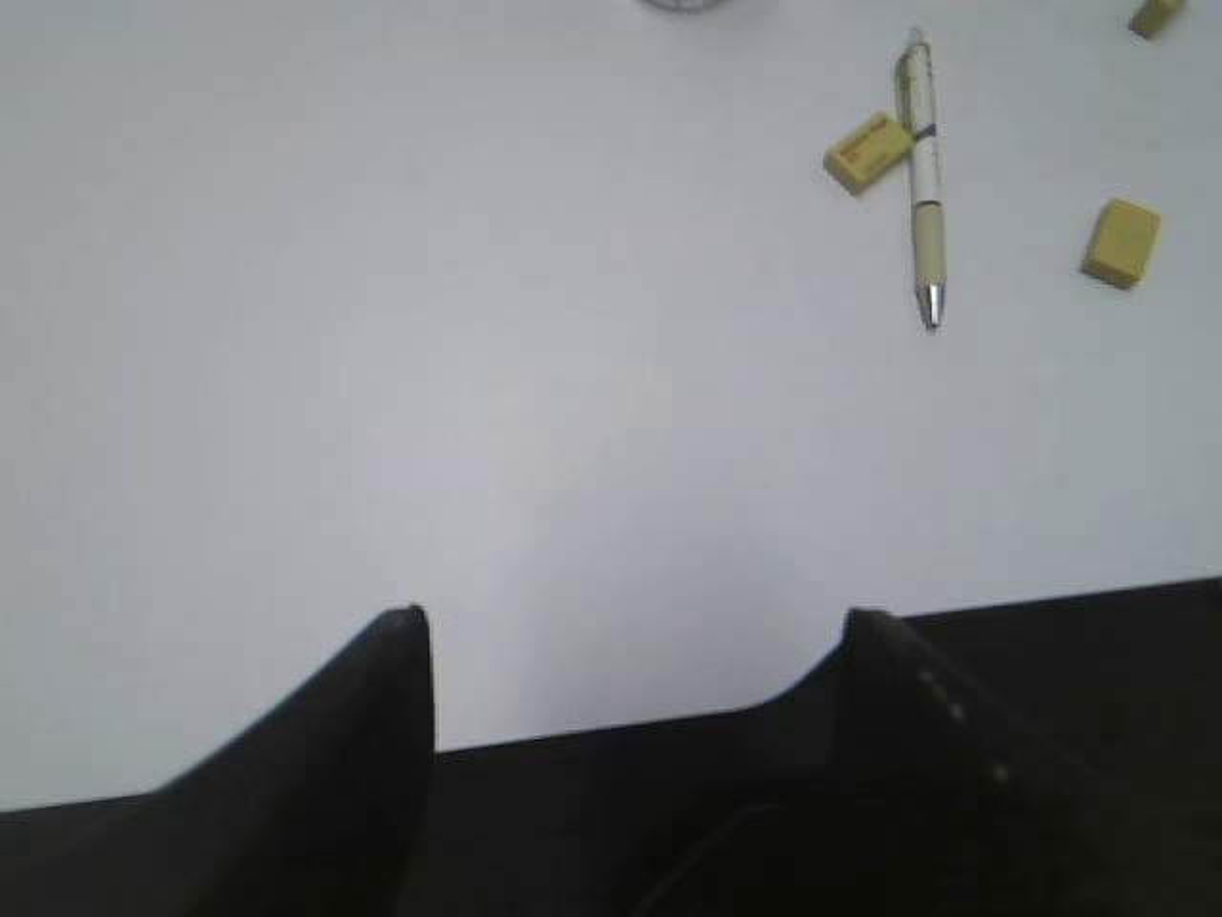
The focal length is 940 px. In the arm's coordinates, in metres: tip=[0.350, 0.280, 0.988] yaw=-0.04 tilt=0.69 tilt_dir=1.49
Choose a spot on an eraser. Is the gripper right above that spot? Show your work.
Eraser: at (863, 157)
Going straight down, the gripper lands at: (595, 718)
Offset right in the image ≈ 0.108 m
Offset up in the image ≈ 0.225 m
Image right, in the arm's axes = (cos(yaw), sin(yaw)) = (cos(-0.04), sin(-0.04)) = (0.999, -0.040)
Image up, in the arm's axes = (-sin(yaw), cos(yaw)) = (0.040, 0.999)
Move = offset right × image right + offset up × image up = 0.108 × (0.999, -0.040) + 0.225 × (0.040, 0.999) = (0.117, 0.220) m
Target = tip + move = (0.350, 0.280) + (0.117, 0.220) = (0.467, 0.500) m
Length of the move = √(0.117² + 0.220²) = 0.249 m
Lined up (within 0.02 m)? 0.249 ≥ 0.02, so no
